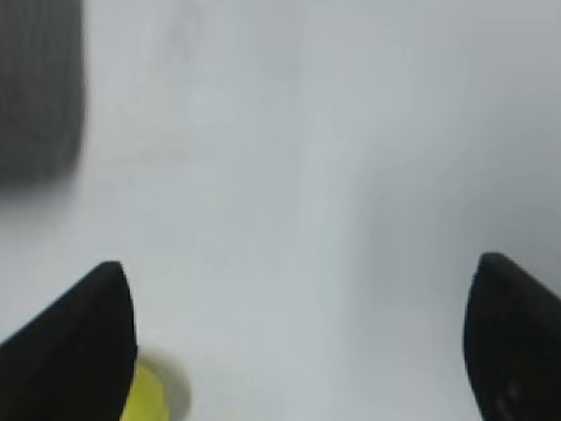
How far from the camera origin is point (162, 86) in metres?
0.36

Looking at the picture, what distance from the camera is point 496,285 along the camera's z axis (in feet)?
0.34

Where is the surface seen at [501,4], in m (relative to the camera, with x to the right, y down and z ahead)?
(0.124, -0.115, 0.348)

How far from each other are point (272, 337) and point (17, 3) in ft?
0.79

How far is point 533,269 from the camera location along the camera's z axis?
0.36 metres

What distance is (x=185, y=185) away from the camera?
1.207ft

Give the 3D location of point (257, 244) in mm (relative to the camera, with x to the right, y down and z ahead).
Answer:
(-13, 20, 367)

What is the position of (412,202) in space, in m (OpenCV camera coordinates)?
(0.075, -0.005, 0.358)

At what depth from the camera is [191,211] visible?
36.8 cm

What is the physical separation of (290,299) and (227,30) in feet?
0.52

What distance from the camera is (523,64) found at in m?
0.35

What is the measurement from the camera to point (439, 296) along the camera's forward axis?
0.36 metres

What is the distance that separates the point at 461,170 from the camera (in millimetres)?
355

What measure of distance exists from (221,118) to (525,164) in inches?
6.84

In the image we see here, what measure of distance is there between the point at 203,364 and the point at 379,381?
101 millimetres

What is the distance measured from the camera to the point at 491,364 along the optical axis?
0.11 m

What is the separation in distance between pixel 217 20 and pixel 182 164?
8.5cm

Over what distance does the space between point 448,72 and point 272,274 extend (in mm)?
152
